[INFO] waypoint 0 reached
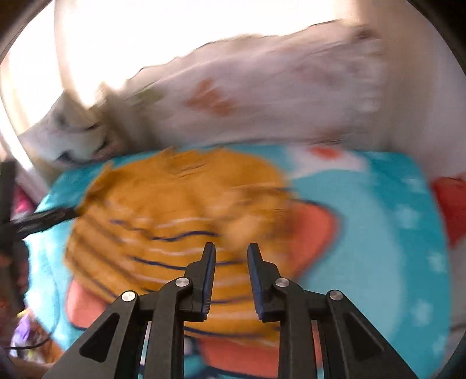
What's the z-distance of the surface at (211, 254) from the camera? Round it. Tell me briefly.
Somewhere near 10cm.
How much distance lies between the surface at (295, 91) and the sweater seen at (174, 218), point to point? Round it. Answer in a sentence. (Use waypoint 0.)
The distance is about 27cm.
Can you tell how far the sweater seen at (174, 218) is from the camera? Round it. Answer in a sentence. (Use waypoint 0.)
It's 24cm away.
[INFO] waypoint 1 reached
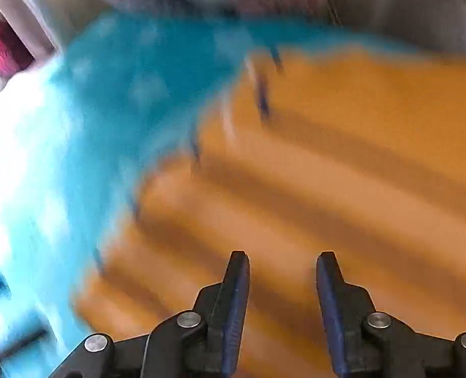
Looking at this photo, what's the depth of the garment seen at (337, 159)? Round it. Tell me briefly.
Depth: 14cm.
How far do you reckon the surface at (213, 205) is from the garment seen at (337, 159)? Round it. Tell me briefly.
Close to 6cm.
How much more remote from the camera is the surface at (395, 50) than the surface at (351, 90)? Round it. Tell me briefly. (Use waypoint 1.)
by 6cm
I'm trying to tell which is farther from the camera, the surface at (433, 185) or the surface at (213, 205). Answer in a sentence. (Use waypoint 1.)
The surface at (213, 205) sits farther back.
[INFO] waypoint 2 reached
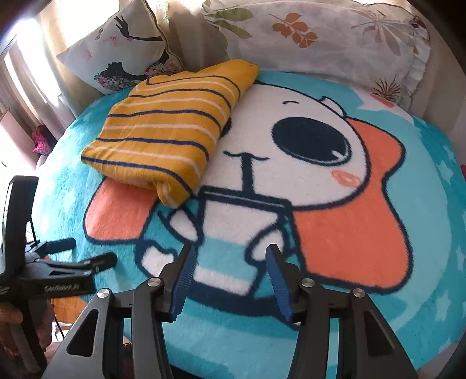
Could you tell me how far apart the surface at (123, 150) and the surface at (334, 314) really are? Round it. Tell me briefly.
Close to 25cm.
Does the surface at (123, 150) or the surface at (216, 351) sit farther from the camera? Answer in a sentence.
It's the surface at (123, 150).
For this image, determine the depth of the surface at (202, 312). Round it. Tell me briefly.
Depth: 13cm.
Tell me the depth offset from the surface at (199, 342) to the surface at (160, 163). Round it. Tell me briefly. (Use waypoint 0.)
Estimated 19cm.
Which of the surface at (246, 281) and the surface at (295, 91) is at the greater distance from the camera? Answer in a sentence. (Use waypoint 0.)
The surface at (295, 91) is further away.
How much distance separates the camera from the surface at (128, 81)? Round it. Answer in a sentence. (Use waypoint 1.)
It's 33cm away.
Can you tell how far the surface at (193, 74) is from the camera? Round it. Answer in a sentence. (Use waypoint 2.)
I'd say 22cm.
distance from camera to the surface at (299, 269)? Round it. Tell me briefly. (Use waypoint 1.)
Close to 13cm.
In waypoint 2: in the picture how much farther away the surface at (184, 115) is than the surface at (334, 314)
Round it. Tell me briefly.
by 12cm
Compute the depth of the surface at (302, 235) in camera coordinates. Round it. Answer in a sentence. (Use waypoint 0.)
I'd say 22cm.
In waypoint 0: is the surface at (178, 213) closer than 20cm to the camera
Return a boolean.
False
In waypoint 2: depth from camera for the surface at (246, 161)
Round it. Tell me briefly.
20cm or so.
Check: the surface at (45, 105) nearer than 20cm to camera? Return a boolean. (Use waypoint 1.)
False
